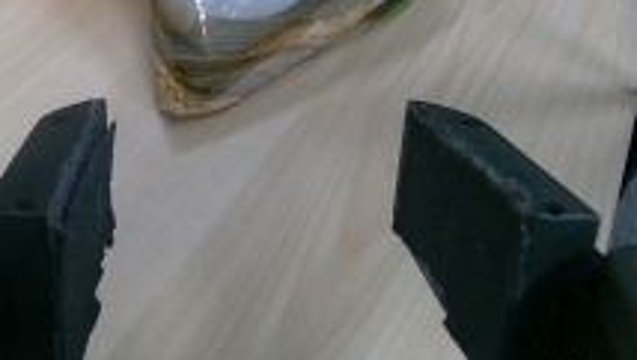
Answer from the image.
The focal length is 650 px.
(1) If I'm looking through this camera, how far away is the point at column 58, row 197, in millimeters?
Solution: 71 mm
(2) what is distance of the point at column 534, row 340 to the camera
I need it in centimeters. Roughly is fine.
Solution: 8 cm
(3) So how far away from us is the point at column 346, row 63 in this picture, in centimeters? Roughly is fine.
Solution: 25 cm
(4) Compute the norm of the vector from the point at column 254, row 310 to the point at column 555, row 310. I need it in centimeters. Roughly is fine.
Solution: 11 cm
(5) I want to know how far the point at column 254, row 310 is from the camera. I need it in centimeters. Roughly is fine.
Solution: 18 cm
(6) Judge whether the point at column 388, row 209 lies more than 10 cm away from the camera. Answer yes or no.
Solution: yes
